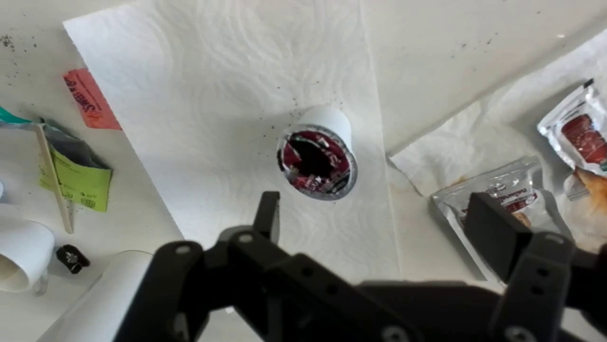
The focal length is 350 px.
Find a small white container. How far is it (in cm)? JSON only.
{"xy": [317, 160], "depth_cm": 20.0}
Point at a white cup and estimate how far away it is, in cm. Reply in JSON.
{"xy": [26, 238], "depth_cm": 32.6}
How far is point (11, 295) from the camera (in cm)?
42.8
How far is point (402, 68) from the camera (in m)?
0.211
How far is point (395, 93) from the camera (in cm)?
22.0
